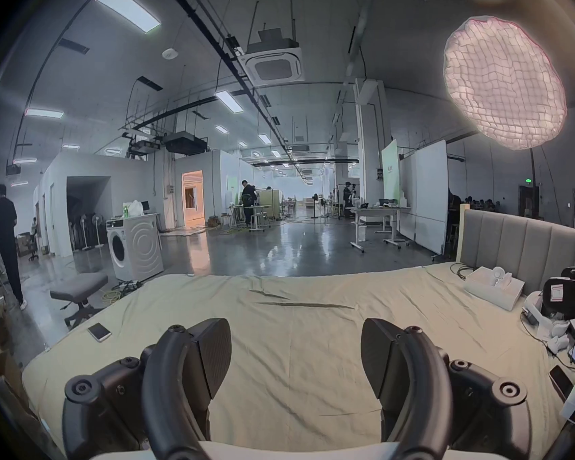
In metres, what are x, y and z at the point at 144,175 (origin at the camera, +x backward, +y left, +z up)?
(-5.949, 5.576, 2.119)

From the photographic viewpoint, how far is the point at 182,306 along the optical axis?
715 mm

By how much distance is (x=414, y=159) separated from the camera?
3.028 meters

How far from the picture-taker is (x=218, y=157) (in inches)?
263.05

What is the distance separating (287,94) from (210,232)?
5.425 meters

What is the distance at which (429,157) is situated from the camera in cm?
245.1

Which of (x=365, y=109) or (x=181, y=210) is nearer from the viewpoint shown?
(x=365, y=109)

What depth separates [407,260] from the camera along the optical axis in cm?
240.6

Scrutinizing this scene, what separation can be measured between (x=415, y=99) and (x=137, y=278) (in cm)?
889.5

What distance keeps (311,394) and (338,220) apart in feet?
20.998

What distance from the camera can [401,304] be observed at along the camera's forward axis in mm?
628

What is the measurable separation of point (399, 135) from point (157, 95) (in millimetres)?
7875

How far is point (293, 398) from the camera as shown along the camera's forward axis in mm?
307

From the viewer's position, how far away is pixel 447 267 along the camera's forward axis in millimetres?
876

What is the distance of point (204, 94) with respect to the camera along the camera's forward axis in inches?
164.21

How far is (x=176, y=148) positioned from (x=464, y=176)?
11253mm

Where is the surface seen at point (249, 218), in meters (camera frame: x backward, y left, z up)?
(-6.174, 1.244, 0.381)

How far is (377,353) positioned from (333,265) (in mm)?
2602

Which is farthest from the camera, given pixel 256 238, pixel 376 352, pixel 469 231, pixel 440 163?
pixel 256 238

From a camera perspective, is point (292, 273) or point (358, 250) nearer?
point (292, 273)

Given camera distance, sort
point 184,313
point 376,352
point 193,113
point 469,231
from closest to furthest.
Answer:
1. point 376,352
2. point 184,313
3. point 469,231
4. point 193,113

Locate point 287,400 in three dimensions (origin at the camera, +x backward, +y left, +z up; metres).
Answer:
(-0.302, 0.007, -0.364)

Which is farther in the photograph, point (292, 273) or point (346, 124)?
point (346, 124)
